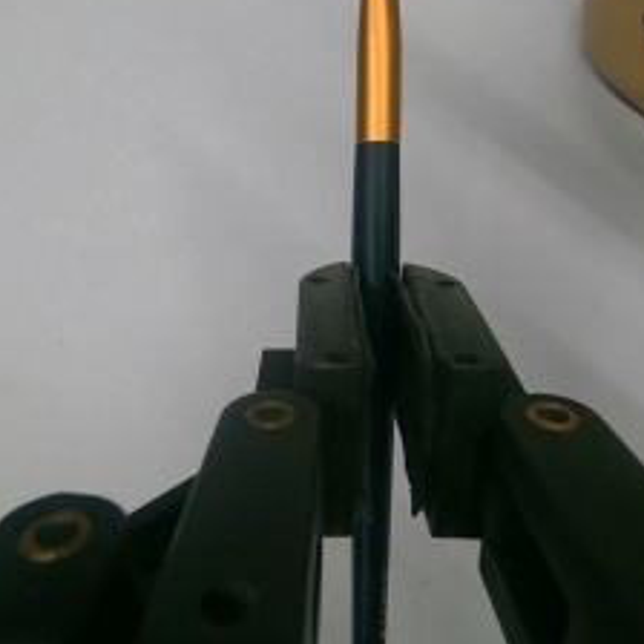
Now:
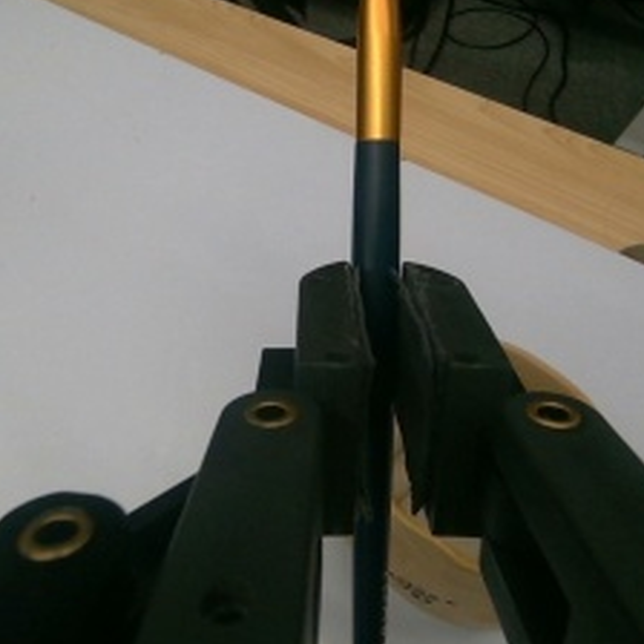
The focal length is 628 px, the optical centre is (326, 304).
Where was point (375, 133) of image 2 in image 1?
moved
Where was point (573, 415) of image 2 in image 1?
on the gripper
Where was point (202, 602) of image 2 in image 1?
on the gripper
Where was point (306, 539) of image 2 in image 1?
on the gripper
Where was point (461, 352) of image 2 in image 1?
on the gripper
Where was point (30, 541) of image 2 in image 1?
on the gripper
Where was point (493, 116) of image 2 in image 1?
out of view
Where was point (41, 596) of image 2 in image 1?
on the gripper
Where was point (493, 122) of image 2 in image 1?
out of view
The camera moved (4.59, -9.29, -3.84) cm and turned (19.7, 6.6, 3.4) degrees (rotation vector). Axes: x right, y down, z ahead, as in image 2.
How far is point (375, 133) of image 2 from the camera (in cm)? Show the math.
Same point in image 1: it moved, so can't triangulate
Depth ≈ 8.7 cm
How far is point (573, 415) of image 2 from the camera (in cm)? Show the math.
Same point in image 1: it moves with the camera, so can't triangulate
Depth ≈ 6.9 cm
